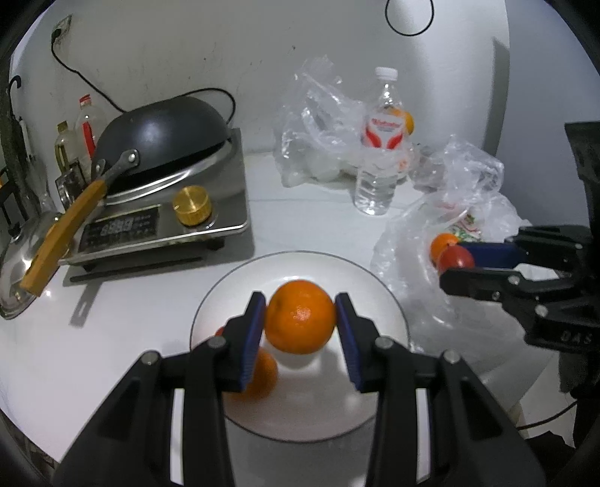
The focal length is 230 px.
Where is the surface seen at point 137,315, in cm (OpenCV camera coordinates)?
(-18.0, 8.3, 20.1)

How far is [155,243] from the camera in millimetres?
204

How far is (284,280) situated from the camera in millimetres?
228

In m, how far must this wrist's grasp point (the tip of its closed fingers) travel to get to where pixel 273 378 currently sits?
0.062

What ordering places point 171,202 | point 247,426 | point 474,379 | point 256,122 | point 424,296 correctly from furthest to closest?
point 256,122 → point 171,202 → point 424,296 → point 247,426 → point 474,379

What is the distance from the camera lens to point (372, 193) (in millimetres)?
330

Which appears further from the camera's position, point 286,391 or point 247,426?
point 286,391

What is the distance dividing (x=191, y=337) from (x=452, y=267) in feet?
0.629

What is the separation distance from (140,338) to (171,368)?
17.6 cm

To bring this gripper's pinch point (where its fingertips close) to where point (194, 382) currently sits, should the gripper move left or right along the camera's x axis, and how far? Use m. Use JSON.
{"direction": "left", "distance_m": 0.032}

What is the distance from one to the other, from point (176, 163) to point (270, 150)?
361mm

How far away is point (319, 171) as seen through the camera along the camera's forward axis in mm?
415

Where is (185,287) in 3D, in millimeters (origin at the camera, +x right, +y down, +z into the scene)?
(-130, 53, 237)

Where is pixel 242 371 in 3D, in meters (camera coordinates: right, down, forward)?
(-0.019, 0.044, 0.067)

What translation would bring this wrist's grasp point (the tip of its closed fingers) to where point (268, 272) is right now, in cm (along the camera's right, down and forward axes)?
(-3.0, -0.4, 9.6)

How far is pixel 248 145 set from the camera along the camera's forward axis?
1.921 ft

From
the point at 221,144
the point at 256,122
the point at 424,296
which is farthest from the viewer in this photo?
the point at 256,122

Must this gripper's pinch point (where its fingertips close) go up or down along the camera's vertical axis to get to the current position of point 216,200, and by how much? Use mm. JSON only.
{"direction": "up", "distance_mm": 80}

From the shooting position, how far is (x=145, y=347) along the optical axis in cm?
17.3

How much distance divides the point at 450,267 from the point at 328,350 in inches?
4.69

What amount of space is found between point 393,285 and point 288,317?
0.529 ft

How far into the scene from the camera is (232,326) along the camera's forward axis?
8.9 cm

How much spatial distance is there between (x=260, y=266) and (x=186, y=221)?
0.086 metres

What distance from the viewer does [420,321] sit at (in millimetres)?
193

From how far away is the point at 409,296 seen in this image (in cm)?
21.2

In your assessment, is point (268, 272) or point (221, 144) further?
point (221, 144)
